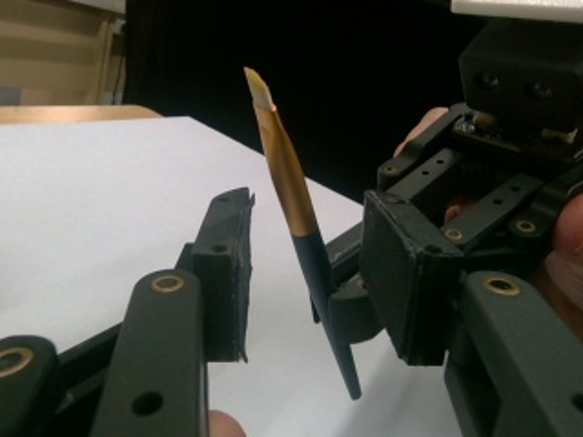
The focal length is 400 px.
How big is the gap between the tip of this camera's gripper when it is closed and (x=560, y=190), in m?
0.090

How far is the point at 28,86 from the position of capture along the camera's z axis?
4.930 ft

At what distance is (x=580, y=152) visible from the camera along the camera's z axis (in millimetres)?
149

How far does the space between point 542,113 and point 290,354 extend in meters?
0.182

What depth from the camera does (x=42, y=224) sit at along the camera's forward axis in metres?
0.267

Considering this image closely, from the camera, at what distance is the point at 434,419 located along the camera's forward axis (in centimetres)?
24.2

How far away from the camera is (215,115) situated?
53.50 inches

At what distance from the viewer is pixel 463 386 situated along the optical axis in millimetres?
75

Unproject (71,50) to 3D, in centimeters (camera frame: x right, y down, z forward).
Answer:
(-91.2, -69.9, 157.6)

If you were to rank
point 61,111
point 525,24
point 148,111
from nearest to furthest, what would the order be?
point 525,24, point 61,111, point 148,111

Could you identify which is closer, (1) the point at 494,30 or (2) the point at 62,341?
(1) the point at 494,30

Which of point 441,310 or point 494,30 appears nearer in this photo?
point 441,310

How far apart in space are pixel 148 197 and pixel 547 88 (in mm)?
305

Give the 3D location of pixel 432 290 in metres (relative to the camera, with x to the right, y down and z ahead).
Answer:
(0.028, 0.014, 0.080)

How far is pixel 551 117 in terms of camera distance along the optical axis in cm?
15.2

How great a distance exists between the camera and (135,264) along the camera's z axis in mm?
266

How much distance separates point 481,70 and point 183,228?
0.808ft

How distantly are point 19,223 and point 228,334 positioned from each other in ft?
0.830

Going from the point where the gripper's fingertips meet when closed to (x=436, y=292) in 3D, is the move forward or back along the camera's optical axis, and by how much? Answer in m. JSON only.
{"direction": "back", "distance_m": 0.032}

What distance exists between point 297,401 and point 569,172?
0.546 ft

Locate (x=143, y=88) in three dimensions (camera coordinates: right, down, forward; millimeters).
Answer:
(-560, -490, 1450)

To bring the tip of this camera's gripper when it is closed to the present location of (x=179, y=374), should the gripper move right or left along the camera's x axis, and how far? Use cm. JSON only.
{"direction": "left", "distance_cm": 1.8}

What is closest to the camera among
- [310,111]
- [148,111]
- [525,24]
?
[525,24]

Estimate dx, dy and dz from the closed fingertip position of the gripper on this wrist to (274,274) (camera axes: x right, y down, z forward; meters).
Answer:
(-0.018, 0.043, 0.207)

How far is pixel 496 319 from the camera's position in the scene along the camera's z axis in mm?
65

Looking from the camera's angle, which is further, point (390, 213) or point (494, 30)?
point (494, 30)

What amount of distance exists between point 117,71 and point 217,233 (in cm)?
196.5
